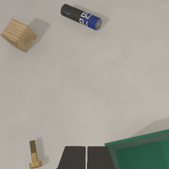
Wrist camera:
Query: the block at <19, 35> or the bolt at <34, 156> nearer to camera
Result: the bolt
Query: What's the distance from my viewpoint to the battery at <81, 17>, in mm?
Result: 336 millimeters
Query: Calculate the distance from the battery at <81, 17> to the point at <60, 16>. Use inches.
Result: 1.9 inches
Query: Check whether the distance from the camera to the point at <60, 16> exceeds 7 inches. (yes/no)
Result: yes
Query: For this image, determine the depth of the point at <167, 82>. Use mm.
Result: 289 millimeters
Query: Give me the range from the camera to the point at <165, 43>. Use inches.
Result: 12.1 inches
